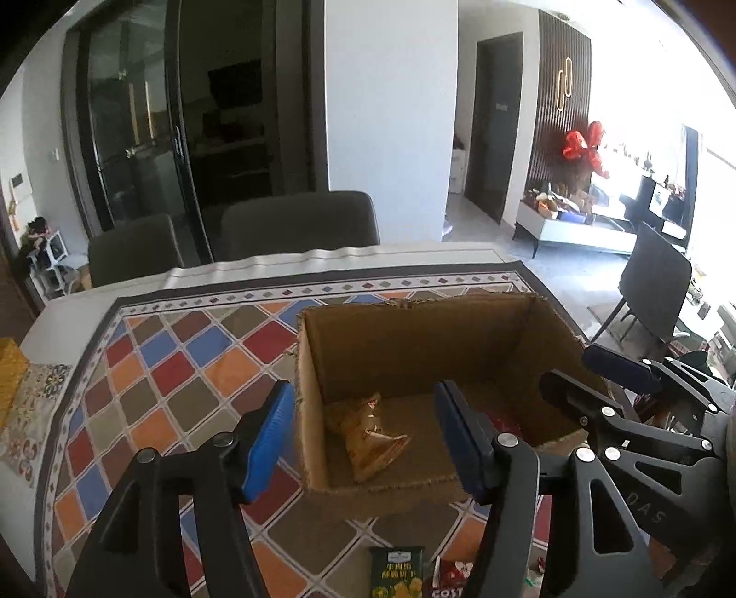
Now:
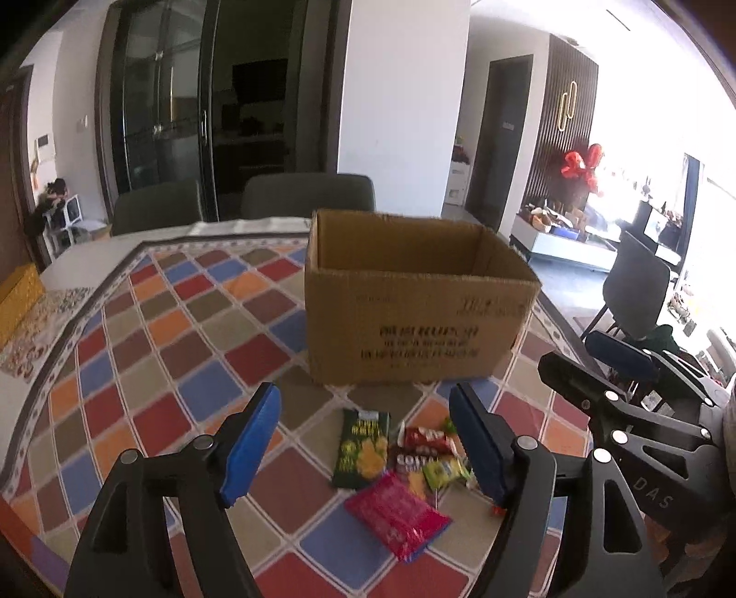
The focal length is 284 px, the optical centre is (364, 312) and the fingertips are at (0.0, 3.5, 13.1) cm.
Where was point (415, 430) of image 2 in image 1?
[451, 567]
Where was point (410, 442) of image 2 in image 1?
[447, 584]
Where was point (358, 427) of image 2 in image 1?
[389, 571]
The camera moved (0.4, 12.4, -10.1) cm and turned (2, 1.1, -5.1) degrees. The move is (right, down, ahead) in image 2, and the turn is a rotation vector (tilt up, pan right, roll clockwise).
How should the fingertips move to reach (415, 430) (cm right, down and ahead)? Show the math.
Same point in image 1: (451, 567)
Lens distortion: too large to triangulate
Estimated depth ≈ 26.0 cm
Right of the camera ≈ 5.0 cm
Down from the camera ≈ 11.7 cm
From the fingertips = (right, down, depth) - fingertips = (5.0, 11.7, 26.0) - (0.0, 3.5, 13.1) = (5.0, 8.2, 12.9) cm
Would the fingertips close on that exact spot? no
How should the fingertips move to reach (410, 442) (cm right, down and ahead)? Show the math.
Same point in image 1: (447, 584)
Lens distortion: too large to triangulate
Estimated depth ≈ 24.9 cm
Right of the camera ≈ 4.4 cm
Down from the camera ≈ 12.4 cm
From the fingertips = (right, down, depth) - fingertips = (4.4, 12.4, 24.9) - (0.0, 3.5, 13.1) = (4.4, 8.9, 11.8) cm
Would the fingertips close on that exact spot? no
